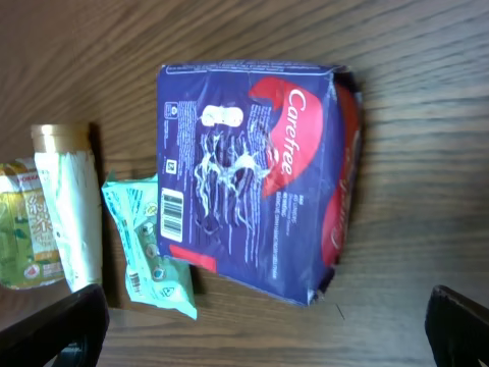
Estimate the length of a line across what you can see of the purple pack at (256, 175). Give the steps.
Physical size ~ 12.5 cm
Edge pixels: (254, 287), (260, 61)
Apparent size = sqrt((260 - 254)**2 + (287 - 61)**2) = 226 px
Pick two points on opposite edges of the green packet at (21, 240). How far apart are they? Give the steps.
Physical size ~ 13.4 cm
Edge pixels: (2, 163), (33, 287)
Apparent size = sqrt((33 - 2)**2 + (287 - 163)**2) = 128 px
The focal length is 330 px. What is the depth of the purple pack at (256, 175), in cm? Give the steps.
Depth = focal length * physical size / apparent size = 330 * 12.5 / 226 = 18.3 cm
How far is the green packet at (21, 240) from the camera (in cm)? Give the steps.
Depth = focal length * physical size / apparent size = 330 * 13.4 / 128 = 34.5 cm
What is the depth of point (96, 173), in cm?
32.3
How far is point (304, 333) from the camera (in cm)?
24.3
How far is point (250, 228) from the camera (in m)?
0.182
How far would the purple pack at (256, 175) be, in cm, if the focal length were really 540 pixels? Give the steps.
Depth = focal length * physical size / apparent size = 540 * 12.5 / 226 = 29.9 cm
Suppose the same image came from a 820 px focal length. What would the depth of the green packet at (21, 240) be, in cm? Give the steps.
Depth = focal length * physical size / apparent size = 820 * 13.4 / 128 = 85.8 cm
